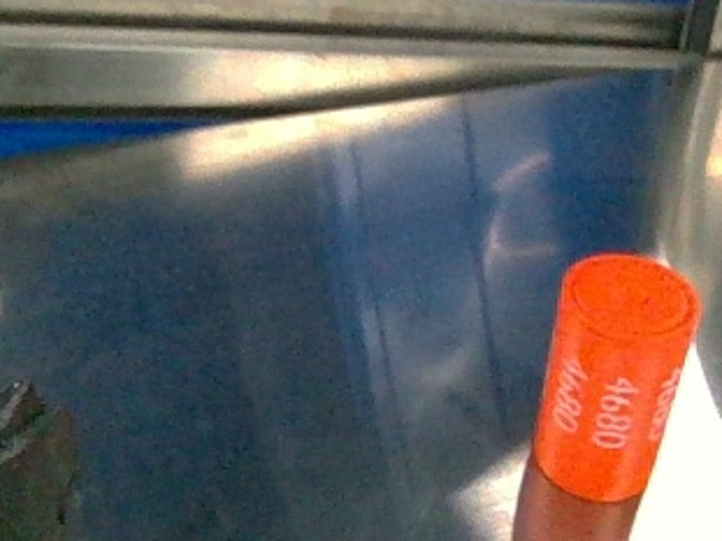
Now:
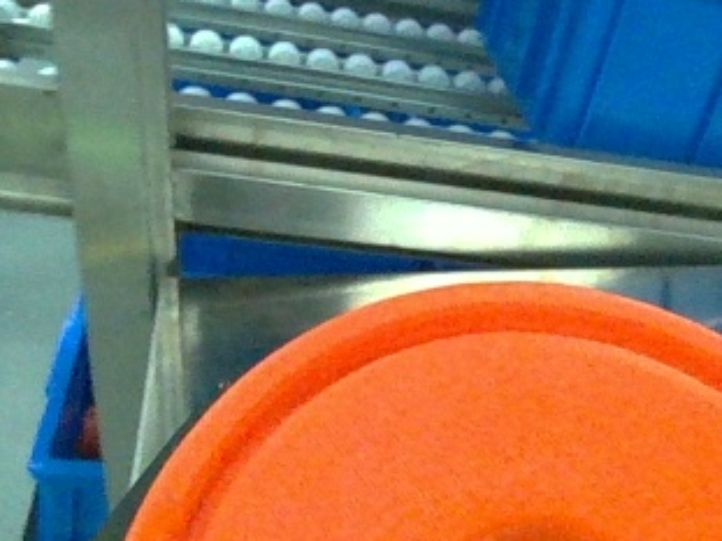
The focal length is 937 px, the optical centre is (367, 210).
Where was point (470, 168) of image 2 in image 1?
[227, 10]
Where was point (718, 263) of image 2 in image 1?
[510, 85]
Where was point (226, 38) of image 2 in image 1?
out of view
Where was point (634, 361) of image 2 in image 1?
moved
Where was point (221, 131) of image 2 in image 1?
out of view
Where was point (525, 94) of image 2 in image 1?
out of view
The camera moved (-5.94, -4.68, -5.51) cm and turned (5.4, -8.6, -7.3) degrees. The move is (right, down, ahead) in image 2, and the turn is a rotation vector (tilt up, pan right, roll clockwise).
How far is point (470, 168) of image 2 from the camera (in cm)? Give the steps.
Same point in image 1: (227, 10)
Lens distortion: small
With the camera's turn undone = (227, 10) rotated by (-5.4, 8.6, 7.3) degrees = (390, 95)
Shift in x = 390 − 470 = -80 px
Pixels from centre = 390 − 367 = 23 px
Depth = (focal length × move right − pixels from centre × move ahead) ÷ shift = (937 × (-5.94) − 23 × (-5.51)) ÷ (-80) = (-5565.78 − (-126.73)) ÷ (-80) = -5439.05 ÷ (-80) = 68.0 cm
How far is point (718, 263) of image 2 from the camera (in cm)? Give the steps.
Same point in image 1: (510, 85)
Lens distortion: small
With the camera's turn undone = (510, 85) rotated by (-5.4, 8.6, 7.3) degrees = (666, 200)
Shift in y = 200 − 263 = -63 px
Pixels from centre = 200 − 210 = -10 px
Depth = (focal length × move down − pixels from centre × move ahead) ÷ shift = (937 × (-4.68) − (-10) × (-5.51)) ÷ (-63) = (-4385.16 − 55.1) ÷ (-63) = -4440.26 ÷ (-63) = 70.5 cm
